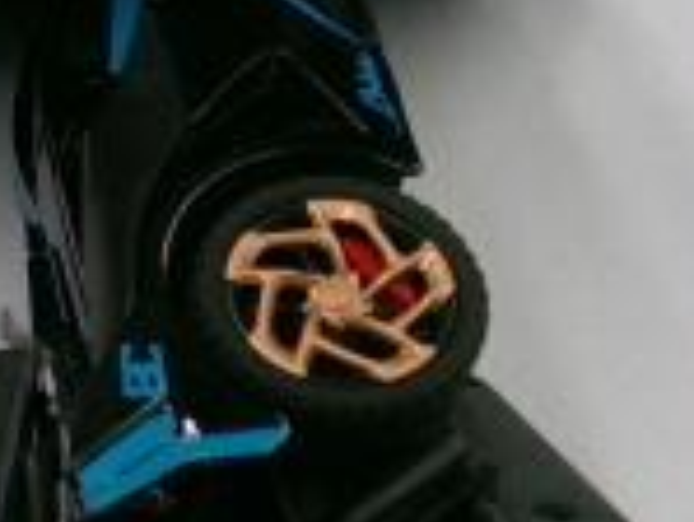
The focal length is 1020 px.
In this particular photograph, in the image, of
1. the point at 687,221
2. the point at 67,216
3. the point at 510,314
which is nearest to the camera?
the point at 67,216

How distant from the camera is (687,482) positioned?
15.3cm

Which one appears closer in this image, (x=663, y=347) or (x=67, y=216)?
(x=67, y=216)

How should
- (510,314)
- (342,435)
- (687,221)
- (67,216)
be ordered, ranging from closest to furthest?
1. (342,435)
2. (67,216)
3. (510,314)
4. (687,221)

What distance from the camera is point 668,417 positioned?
15.9cm

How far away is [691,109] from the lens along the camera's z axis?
0.673 ft

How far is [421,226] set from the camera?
3.25 inches

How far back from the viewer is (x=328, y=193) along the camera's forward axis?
0.082 m

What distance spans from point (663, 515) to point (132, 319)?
0.096 m

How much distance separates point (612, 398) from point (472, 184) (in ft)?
0.142

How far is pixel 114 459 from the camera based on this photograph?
73 mm

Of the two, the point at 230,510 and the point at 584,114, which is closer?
the point at 230,510

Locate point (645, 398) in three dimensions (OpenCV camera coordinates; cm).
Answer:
(4.2, 2.1, 16.1)

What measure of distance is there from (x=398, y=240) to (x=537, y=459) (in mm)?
19

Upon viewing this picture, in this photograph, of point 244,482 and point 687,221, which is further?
point 687,221

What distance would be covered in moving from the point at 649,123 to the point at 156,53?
0.125m

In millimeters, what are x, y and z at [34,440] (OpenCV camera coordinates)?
(-27, 15, 84)

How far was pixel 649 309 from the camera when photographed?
17.2 cm

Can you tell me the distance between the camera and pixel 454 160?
0.605ft

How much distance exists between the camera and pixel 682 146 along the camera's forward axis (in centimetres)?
19.8

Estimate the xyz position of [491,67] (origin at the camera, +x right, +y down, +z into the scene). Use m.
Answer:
(0.025, -0.035, 0.202)

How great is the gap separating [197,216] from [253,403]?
0.062 ft
